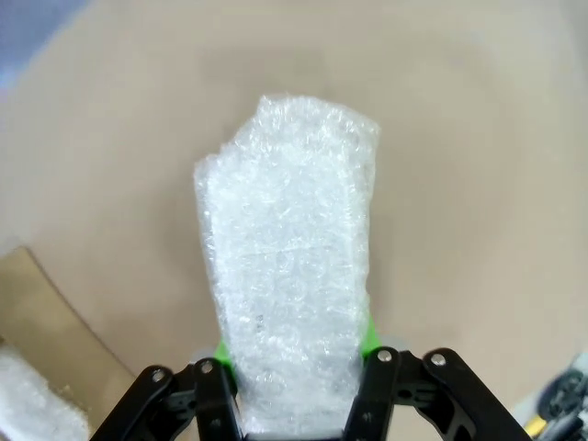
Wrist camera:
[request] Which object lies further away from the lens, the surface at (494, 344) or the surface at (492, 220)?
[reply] the surface at (494, 344)
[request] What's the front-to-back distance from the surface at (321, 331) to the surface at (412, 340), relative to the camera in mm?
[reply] about 168 mm
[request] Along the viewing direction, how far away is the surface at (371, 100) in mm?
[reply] about 213 mm
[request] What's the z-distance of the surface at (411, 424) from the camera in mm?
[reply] about 317 mm
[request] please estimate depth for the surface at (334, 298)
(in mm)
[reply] about 108 mm
